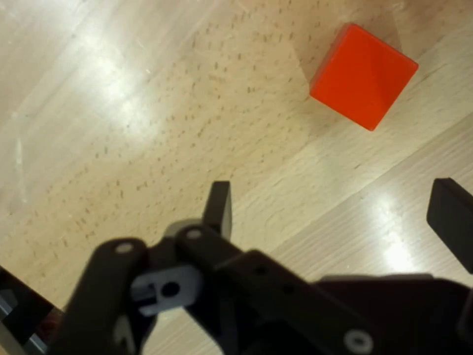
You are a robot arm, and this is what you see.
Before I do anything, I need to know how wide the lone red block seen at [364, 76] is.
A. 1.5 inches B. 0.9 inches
A.
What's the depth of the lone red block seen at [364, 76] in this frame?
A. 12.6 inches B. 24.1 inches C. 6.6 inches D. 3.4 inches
C.
